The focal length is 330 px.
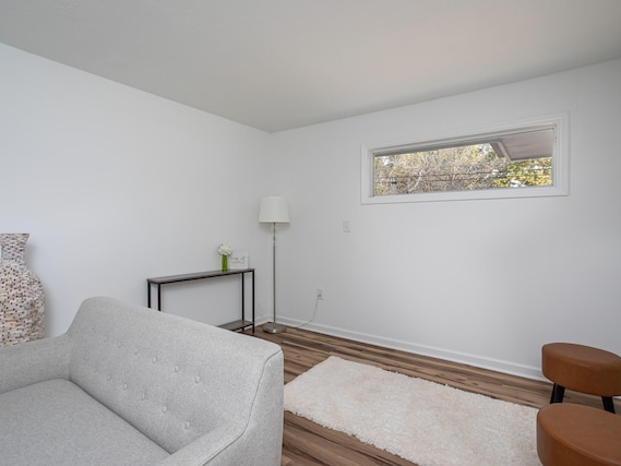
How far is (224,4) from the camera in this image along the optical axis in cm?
178

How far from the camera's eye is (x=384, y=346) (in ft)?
11.2

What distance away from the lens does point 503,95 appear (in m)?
2.79

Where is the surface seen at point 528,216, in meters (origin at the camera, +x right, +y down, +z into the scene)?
(1.80, -0.13, 2.69)

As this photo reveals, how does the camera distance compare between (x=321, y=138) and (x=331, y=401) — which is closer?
(x=331, y=401)

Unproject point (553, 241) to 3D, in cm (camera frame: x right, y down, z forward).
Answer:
(194, 7, 261)

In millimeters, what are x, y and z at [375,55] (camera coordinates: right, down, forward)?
(463, -1258, 2304)

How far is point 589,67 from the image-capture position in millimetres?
2465

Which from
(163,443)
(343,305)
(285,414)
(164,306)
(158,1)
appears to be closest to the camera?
(163,443)

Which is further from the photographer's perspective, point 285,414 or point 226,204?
point 226,204

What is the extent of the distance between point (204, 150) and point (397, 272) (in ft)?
7.88

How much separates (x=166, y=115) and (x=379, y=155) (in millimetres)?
2202

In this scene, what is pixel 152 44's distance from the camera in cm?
216

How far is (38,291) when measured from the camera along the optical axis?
208 centimetres

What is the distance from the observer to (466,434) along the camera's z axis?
190 centimetres

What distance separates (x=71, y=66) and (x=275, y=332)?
10.2 ft

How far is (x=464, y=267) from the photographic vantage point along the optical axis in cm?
298

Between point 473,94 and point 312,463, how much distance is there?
3099mm

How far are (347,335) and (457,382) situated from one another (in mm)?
1310

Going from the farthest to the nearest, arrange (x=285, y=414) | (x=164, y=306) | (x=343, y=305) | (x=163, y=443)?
(x=343, y=305), (x=164, y=306), (x=285, y=414), (x=163, y=443)

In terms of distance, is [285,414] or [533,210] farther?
[533,210]

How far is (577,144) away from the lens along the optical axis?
8.25 ft

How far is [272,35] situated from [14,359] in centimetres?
227
